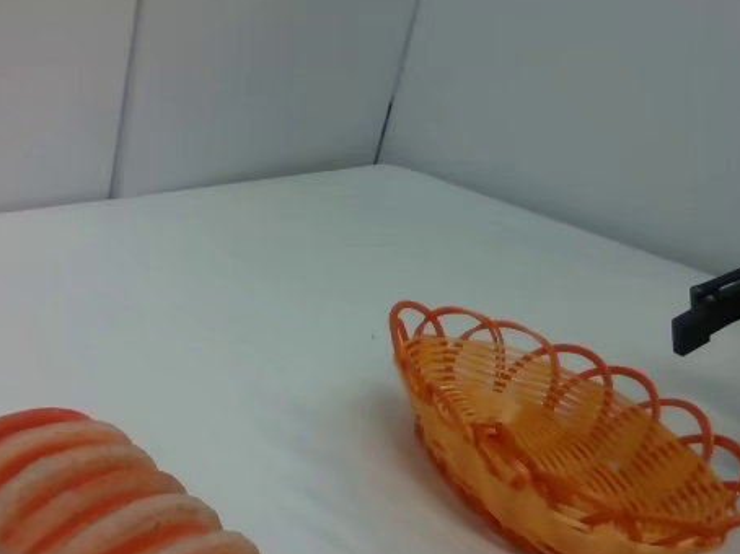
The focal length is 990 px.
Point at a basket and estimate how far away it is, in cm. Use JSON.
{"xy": [579, 468], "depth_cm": 42.4}
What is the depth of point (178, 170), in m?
0.682
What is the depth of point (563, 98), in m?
0.853
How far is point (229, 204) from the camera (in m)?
0.689
